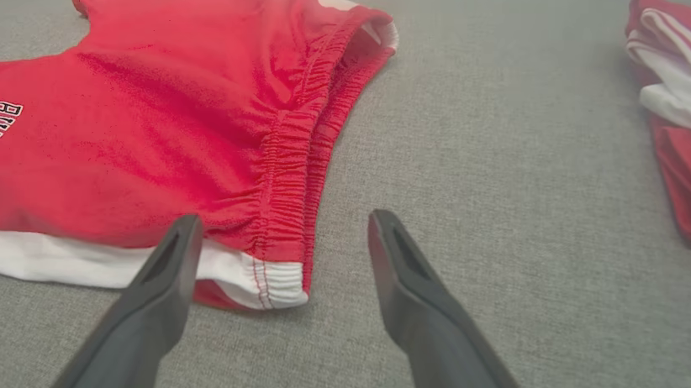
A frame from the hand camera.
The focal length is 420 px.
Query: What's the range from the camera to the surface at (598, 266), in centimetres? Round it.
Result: 18
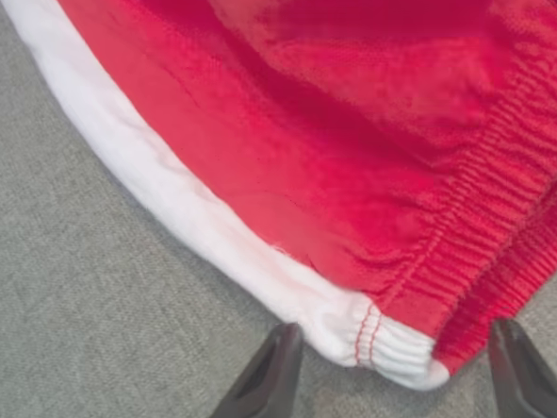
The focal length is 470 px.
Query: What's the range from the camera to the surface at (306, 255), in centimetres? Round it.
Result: 12
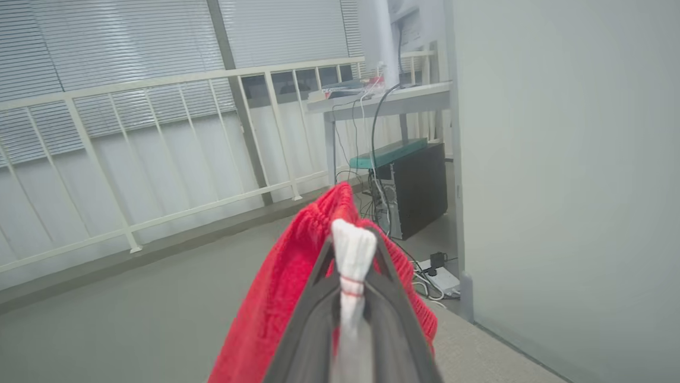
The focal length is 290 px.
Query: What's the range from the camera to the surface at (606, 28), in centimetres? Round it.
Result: 40
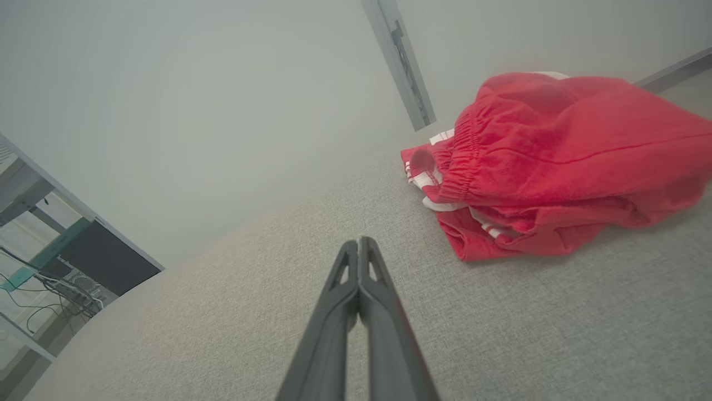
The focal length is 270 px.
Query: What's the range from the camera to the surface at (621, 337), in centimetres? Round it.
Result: 13
